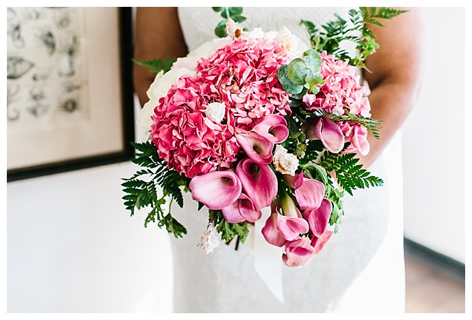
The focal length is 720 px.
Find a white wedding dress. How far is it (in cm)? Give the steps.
Location: (329, 271)
Opposite edges: (245, 7), (319, 312)
Span in the image = √((319 - 245)² + (312 - 7)²) = 314 px
Real span ≈ 60.8 cm
Distance = focal length · real span / span in the image = 720 · 60.8 / 314 = 139.4 cm
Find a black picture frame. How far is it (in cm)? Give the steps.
Location: (123, 109)
Opposite edges: (64, 171), (131, 8)
Span in the image = √((131 - 64)² + (171 - 8)²) = 176 px
Real span ≈ 37.4 cm
Distance = focal length · real span / span in the image = 720 · 37.4 / 176 = 153.0 cm
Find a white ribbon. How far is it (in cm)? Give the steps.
Location: (267, 258)
Opposite edges: (262, 209), (281, 302)
Span in the image = √((281 - 262)² + (302 - 209)²) = 95 px
Real span ≈ 15.9 cm
Distance = focal length · real span / span in the image = 720 · 15.9 / 95 = 120.5 cm
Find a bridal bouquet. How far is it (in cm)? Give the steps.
Location: (260, 133)
Opposite edges: (133, 213), (399, 11)
Span in the image = √((399 - 133)² + (213 - 11)²) = 334 px
Real span ≈ 46.7 cm
Distance = focal length · real span / span in the image = 720 · 46.7 / 334 = 100.7 cm
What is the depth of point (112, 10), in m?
1.490
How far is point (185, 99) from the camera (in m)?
0.985
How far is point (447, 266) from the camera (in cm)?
219.2
